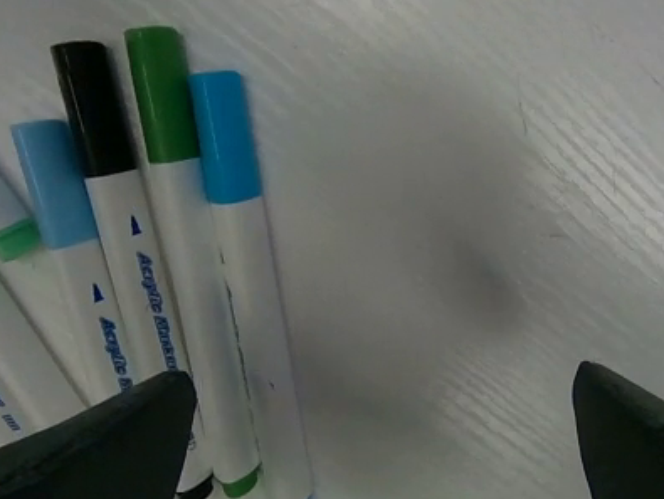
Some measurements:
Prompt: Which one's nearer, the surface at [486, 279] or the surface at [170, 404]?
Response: surface at [170, 404]

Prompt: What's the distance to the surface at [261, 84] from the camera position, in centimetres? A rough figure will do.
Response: 17

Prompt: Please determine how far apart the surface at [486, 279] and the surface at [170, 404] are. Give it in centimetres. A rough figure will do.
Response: 9

